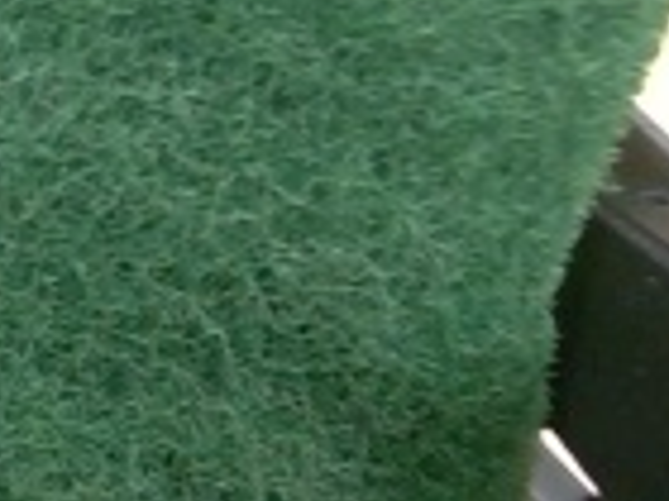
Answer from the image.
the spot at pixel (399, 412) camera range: 3.2 in
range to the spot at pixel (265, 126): 2.8 in
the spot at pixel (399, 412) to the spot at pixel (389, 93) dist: 1.0 in
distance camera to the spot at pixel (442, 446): 3.3 in
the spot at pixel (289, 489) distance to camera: 3.3 in
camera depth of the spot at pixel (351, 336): 3.1 in
